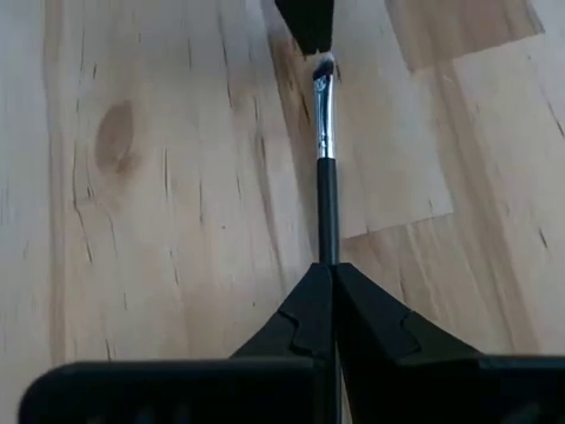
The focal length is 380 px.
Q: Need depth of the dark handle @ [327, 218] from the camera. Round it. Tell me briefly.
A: The dark handle @ [327, 218] sits 10 centimeters from the camera.
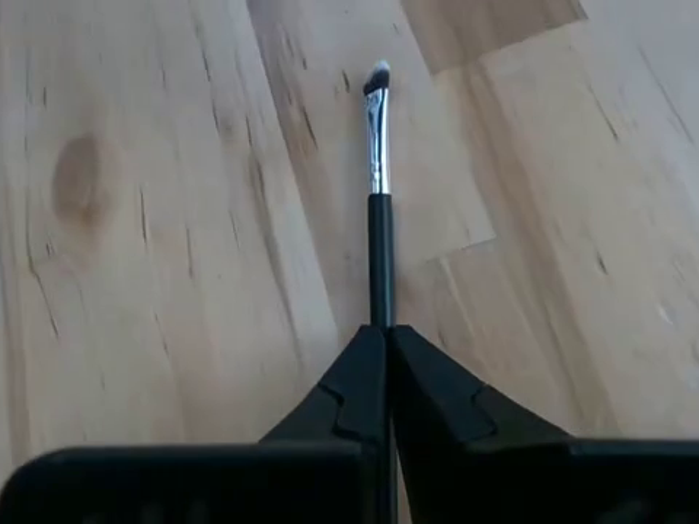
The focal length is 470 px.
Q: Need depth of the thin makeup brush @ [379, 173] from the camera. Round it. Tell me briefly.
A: The thin makeup brush @ [379, 173] sits 10 centimeters from the camera.
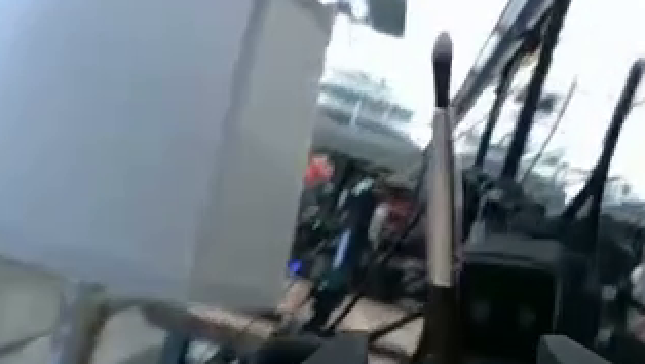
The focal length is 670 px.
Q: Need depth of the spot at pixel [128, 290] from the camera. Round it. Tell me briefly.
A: The spot at pixel [128, 290] sits 37 centimeters from the camera.
